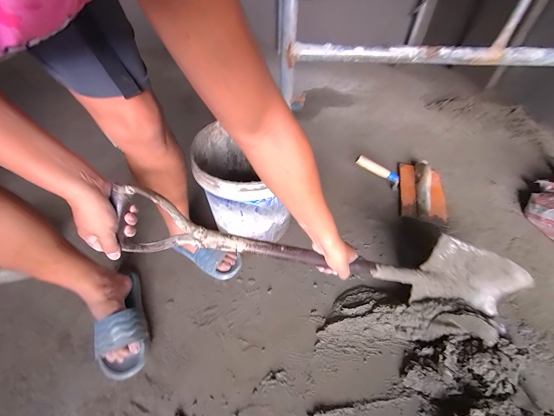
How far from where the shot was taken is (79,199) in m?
0.367

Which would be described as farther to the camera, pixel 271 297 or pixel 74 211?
pixel 271 297

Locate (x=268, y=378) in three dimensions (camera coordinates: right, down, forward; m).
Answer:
(-0.019, 0.395, 0.570)

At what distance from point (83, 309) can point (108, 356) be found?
0.527 feet

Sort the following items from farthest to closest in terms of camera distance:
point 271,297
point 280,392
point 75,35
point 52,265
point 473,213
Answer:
point 473,213
point 271,297
point 280,392
point 52,265
point 75,35

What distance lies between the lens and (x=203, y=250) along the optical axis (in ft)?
2.397

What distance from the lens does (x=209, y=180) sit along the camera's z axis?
57.6 centimetres

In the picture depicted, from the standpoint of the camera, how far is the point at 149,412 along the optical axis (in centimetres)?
53.2

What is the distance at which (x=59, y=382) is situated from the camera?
22.16 inches

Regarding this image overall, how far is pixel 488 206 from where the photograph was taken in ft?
3.213

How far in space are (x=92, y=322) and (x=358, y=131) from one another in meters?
1.317

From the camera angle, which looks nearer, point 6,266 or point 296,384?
point 6,266

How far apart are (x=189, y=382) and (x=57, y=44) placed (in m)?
0.669

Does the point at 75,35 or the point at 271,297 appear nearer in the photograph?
the point at 75,35

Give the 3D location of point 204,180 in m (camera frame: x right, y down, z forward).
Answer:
(-0.174, -0.067, 0.588)

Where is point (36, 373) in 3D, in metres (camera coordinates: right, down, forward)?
(-0.559, 0.386, 0.573)

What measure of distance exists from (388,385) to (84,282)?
2.398ft

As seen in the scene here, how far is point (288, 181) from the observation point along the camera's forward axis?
39.0 cm

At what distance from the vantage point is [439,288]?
63.0cm

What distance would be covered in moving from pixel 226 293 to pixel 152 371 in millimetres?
239

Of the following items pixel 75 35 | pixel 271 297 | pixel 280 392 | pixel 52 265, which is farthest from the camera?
pixel 271 297

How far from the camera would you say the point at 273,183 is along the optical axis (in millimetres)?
409

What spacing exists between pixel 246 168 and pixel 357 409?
72.1cm
